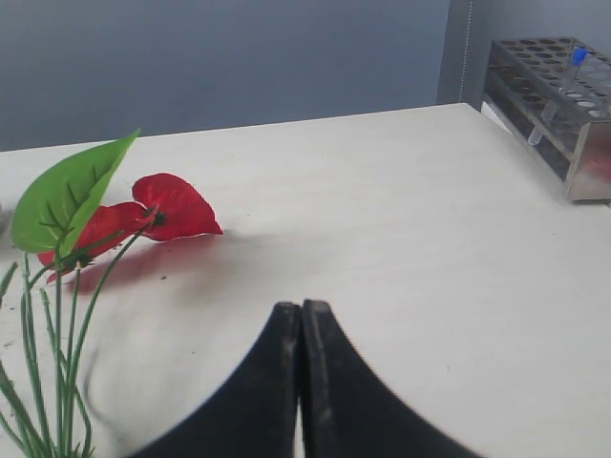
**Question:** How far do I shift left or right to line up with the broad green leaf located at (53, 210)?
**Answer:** Left by 15.9 cm

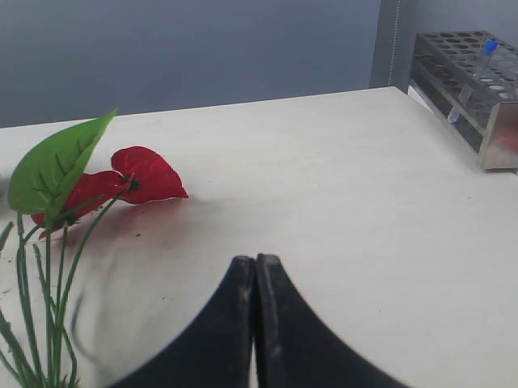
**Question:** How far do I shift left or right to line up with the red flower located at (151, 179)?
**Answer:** Left by 10.6 cm

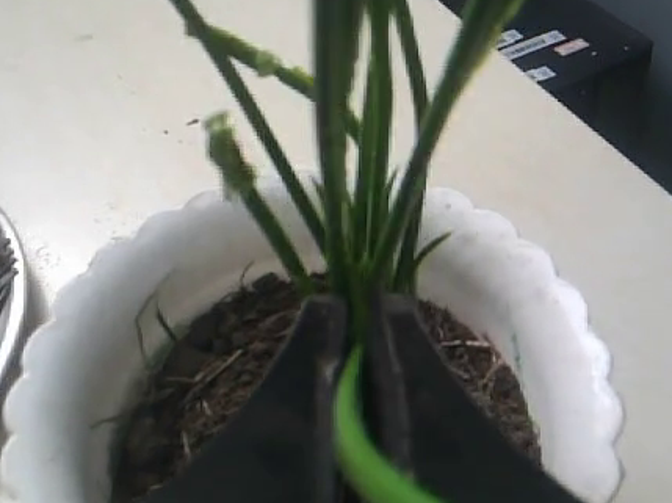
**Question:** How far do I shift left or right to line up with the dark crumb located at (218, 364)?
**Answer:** Left by 3.2 cm

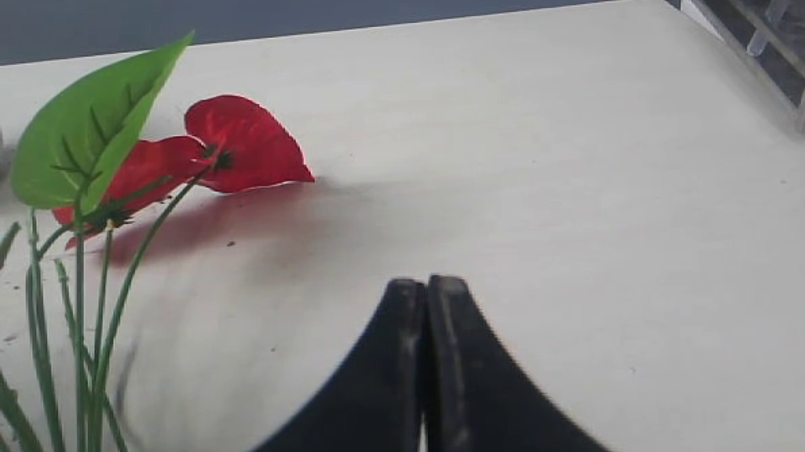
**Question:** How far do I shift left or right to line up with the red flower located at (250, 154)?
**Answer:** Left by 10.8 cm

